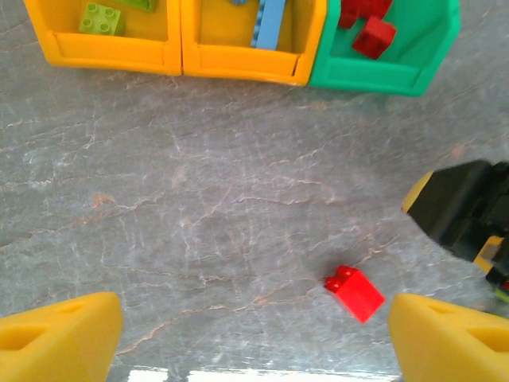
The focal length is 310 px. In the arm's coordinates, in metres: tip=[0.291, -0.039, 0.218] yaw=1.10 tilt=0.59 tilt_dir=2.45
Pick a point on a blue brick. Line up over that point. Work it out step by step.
Blue brick: at (270, 24)
Going straight down, the gripper lands at: (224, 255)
Gap right in the picture ≈ 0.042 m
Gap up in the picture ≈ 0.221 m
Picture right, in the arm's axes = (cos(yaw), sin(yaw)) = (cos(1.10), sin(1.10)) = (0.454, 0.891)
Picture up, in the arm's axes = (-sin(yaw), cos(yaw)) = (-0.891, 0.454)
Move = gap right · picture right + gap up · picture up = 0.042 · (0.454, 0.891) + 0.221 · (-0.891, 0.454) = (-0.178, 0.138) m
Goal = tip + move = (0.291, -0.039) + (-0.178, 0.138) = (0.113, 0.099) m
Distance to move = √((-0.178)² + 0.138²) = 0.225 m
Already lined up (within 0.02 m)? 0.225 ≥ 0.02, so no
